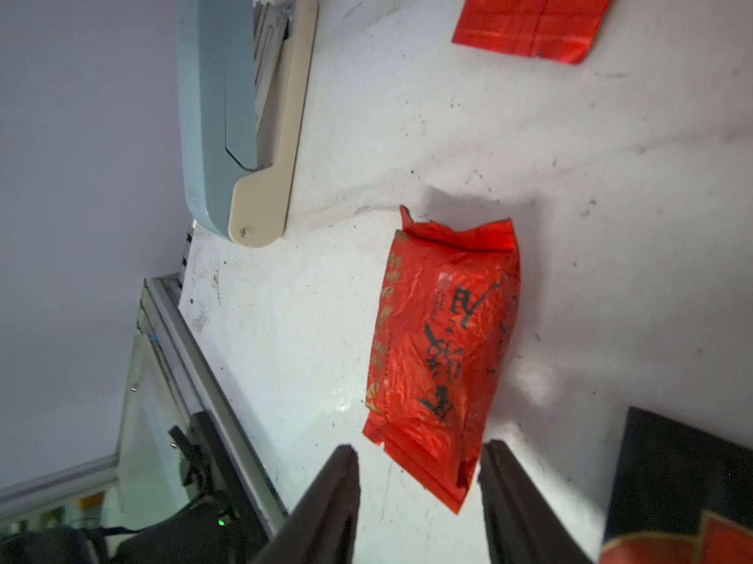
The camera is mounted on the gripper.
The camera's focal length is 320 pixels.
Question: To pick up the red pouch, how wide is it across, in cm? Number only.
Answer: 5.3

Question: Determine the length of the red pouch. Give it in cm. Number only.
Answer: 9.0

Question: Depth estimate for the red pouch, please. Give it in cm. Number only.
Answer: 10.9

